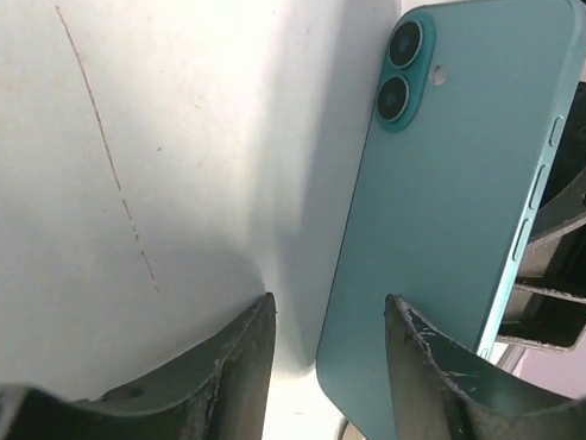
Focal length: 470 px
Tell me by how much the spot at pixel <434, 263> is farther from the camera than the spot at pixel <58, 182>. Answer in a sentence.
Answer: The spot at pixel <434, 263> is 49mm farther back.
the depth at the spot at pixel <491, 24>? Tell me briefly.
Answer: Estimated at 131mm.
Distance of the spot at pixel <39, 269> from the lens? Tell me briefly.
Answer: Depth: 93mm.
